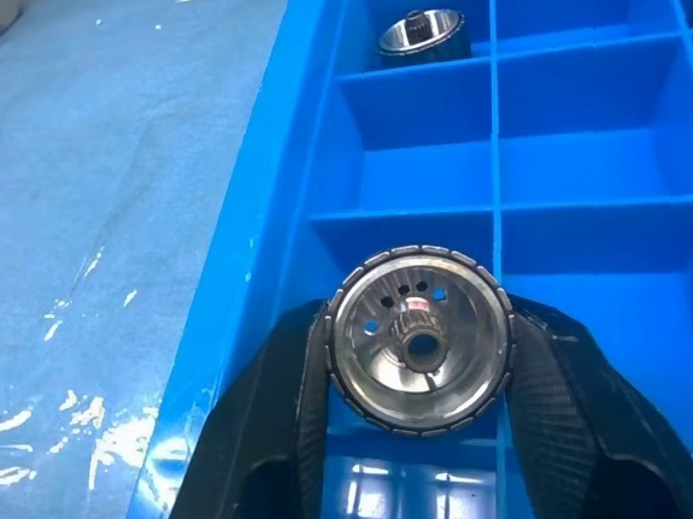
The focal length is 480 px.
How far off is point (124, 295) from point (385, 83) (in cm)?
13.8

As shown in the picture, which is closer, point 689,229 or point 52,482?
point 689,229

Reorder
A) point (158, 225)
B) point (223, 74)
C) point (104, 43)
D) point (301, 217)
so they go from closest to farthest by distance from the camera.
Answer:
point (301, 217) < point (158, 225) < point (223, 74) < point (104, 43)

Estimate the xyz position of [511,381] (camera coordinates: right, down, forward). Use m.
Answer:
(0.032, 0.024, 0.091)

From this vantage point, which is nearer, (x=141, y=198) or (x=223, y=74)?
(x=141, y=198)

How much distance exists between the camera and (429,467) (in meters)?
0.112

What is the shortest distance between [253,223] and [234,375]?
1.36 inches

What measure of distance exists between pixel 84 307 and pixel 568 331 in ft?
0.655

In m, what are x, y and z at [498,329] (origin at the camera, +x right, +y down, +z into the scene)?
(0.029, 0.014, 0.090)

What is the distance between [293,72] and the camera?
137 mm

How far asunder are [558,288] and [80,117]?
0.293m

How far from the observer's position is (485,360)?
90mm

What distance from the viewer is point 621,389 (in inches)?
2.54

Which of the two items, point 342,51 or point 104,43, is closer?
point 342,51

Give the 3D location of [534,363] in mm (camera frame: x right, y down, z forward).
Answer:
(32, 18, 79)

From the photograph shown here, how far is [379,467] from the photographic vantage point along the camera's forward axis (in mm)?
118

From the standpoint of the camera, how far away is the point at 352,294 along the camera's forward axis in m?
0.100

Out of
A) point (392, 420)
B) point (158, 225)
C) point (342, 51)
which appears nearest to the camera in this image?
point (392, 420)

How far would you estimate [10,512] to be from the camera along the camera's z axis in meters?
0.166

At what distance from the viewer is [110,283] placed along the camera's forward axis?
0.212m

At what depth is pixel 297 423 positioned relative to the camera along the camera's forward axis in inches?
2.58

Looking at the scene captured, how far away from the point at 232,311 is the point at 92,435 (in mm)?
115

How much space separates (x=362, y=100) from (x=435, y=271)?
0.294 ft
